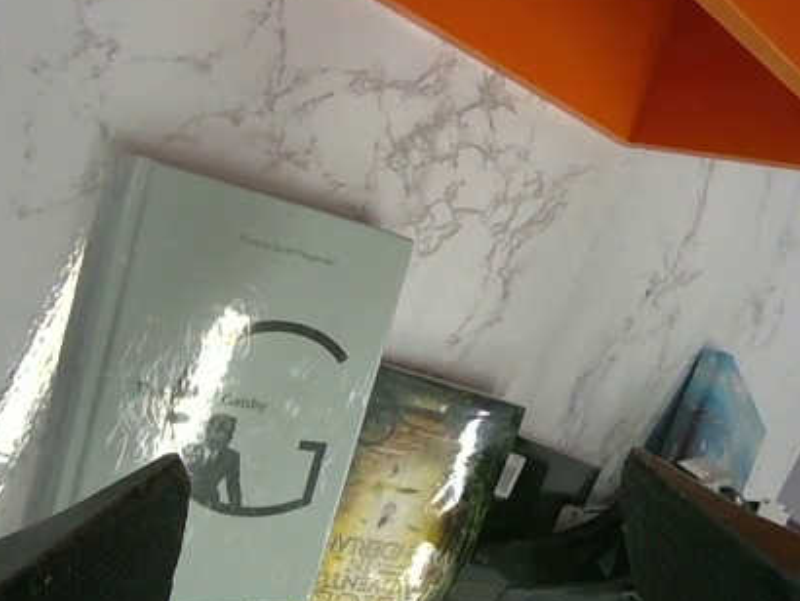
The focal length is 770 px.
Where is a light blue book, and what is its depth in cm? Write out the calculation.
Pixel: (233, 311)
Edges: (64, 355), (356, 440)
Size in pixels = √((356 - 64)² + (440 - 355)²) = 304 px
Real size ≈ 15.6 cm
Depth = focal length · real size / size in pixels = 770 · 15.6 / 304 = 39.5 cm
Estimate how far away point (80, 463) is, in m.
0.348
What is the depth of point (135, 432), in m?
0.359
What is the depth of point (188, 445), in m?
0.376
